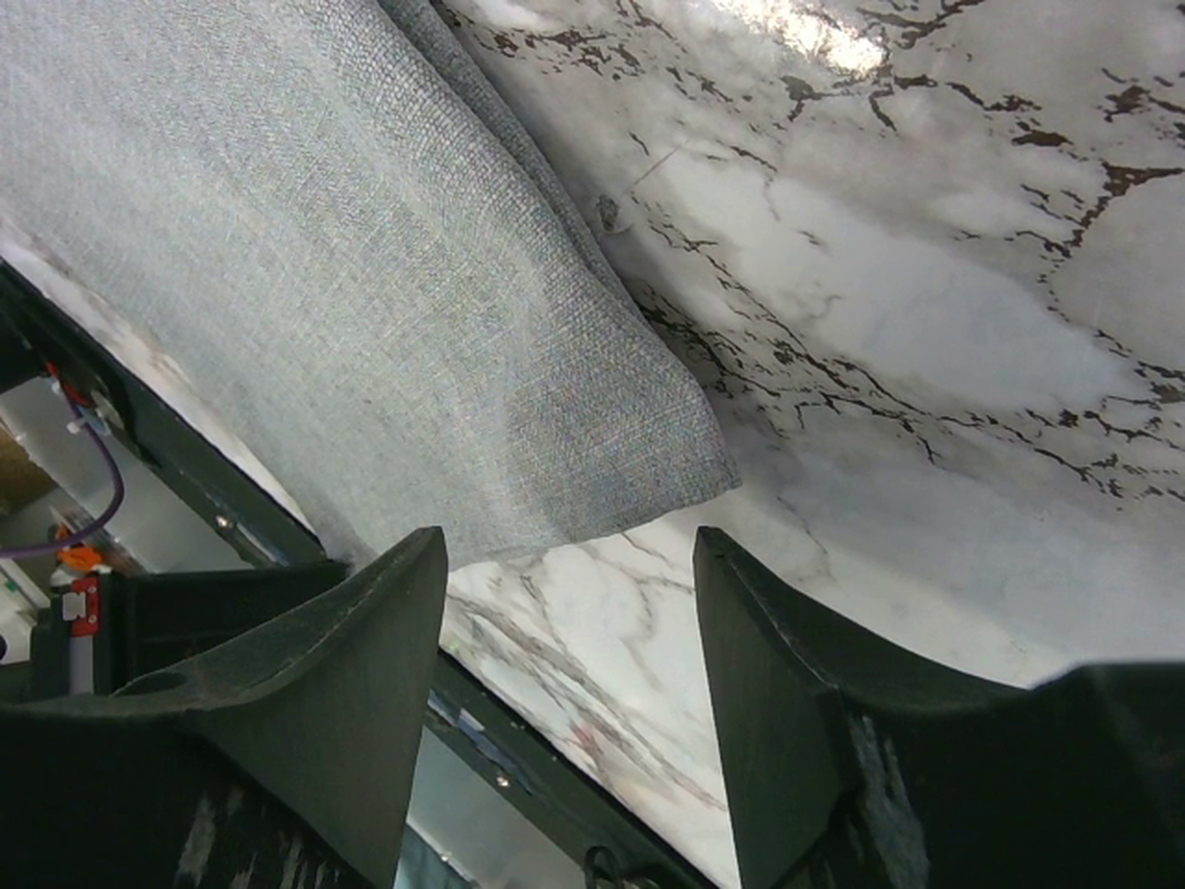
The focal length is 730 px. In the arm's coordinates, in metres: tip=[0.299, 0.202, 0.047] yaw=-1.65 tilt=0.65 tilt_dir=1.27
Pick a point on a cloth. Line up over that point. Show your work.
Cloth: at (293, 186)
Going straight down, the gripper lands at: (625, 486)
Offset right in the picture: about -0.110 m
Offset up in the picture: about 0.039 m
Picture right, in the arm's axes = (cos(yaw), sin(yaw)) = (cos(-1.65), sin(-1.65)) = (-0.079, -0.997)
Picture up, in the arm's axes = (-sin(yaw), cos(yaw)) = (0.997, -0.079)
Move = offset right * picture right + offset up * picture up = -0.110 * (-0.079, -0.997) + 0.039 * (0.997, -0.079) = (0.048, 0.107) m
New position = tip + move = (0.299, 0.202) + (0.048, 0.107) = (0.347, 0.309) m
Length of the move = sqrt(0.048^2 + 0.107^2) = 0.117 m
Lined up to begin with (within 0.02 m)? 0.117 >= 0.02, so no
